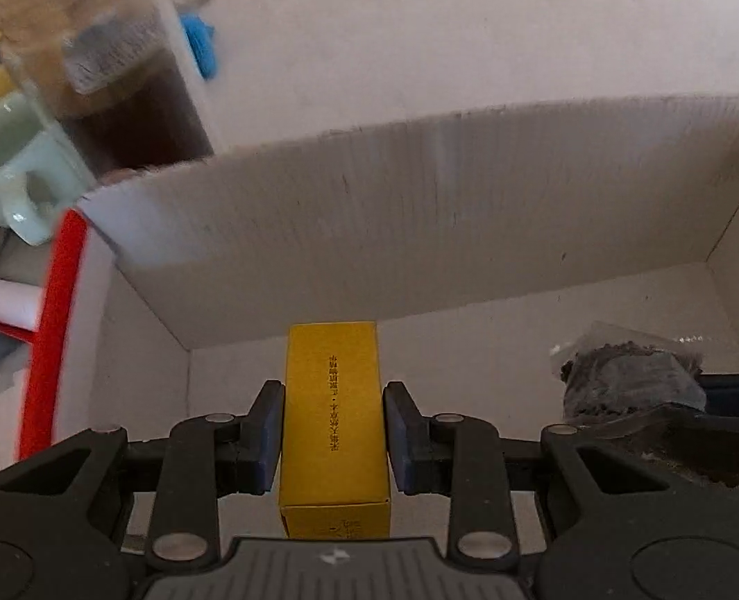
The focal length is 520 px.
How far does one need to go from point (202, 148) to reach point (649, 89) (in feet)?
1.008

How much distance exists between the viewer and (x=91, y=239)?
0.160 meters

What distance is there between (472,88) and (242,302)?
0.217 m

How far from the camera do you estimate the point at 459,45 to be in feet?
1.153

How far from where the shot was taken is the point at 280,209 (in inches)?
6.95

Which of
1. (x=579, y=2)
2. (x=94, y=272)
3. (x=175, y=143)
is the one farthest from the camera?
(x=579, y=2)

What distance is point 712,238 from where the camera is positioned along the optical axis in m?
0.223

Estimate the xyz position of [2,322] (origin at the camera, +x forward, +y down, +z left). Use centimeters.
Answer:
(24.8, 1.7, 21.2)

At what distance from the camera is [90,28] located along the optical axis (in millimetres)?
127

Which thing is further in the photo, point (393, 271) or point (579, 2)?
point (579, 2)

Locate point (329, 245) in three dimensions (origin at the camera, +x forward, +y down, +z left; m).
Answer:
(0.196, -0.021, 0.015)

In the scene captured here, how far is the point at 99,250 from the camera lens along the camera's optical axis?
0.163 m

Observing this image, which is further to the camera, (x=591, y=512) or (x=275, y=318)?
(x=275, y=318)

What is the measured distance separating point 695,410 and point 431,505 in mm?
114

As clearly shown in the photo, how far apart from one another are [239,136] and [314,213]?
173 millimetres

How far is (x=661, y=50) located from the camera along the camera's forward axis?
0.337m

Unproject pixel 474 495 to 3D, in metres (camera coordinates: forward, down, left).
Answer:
(0.076, 0.030, -0.017)

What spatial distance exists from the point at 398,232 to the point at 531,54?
0.238m

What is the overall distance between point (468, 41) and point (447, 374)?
262 millimetres

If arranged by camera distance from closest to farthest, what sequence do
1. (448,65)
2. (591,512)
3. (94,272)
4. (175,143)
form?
(591,512) → (94,272) → (175,143) → (448,65)

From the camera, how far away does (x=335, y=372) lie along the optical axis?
151mm

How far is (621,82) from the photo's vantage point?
12.53 inches

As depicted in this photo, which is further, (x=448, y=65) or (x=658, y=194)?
(x=448, y=65)
